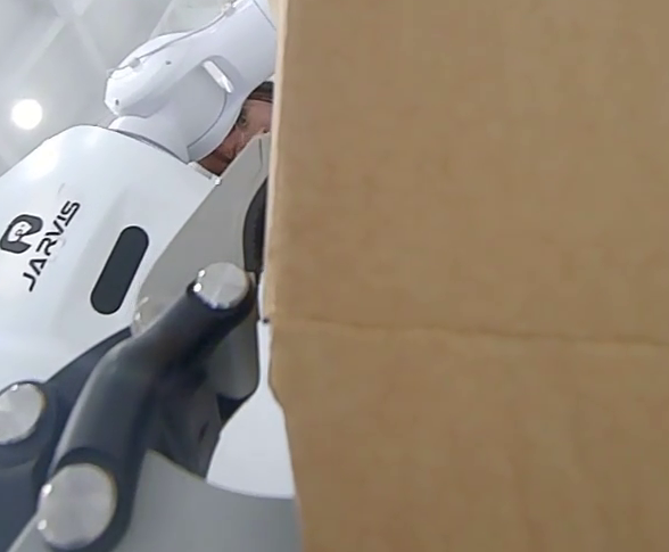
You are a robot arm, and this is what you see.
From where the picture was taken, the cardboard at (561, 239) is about 67mm away.
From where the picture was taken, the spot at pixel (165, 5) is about 5292mm away.
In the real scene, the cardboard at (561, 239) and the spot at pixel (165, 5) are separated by 6269mm, point to point.
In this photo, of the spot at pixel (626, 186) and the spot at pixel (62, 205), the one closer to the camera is the spot at pixel (626, 186).
